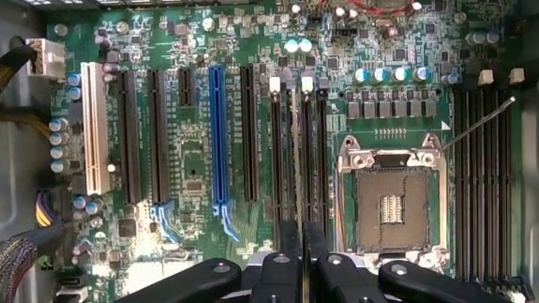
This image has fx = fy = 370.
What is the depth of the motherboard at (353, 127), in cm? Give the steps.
True size ≈ 32.0 cm
Edges: (51, 152), (519, 114)
Apparent size = sqrt((519 - 51)^2 + (152 - 114)^2) = 470 px
Distance from the camera = focal length * true size / apparent size = 370 * 32.0 / 470 = 25.2 cm
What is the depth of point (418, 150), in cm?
25.1
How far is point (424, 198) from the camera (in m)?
0.254
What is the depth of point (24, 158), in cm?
23.5
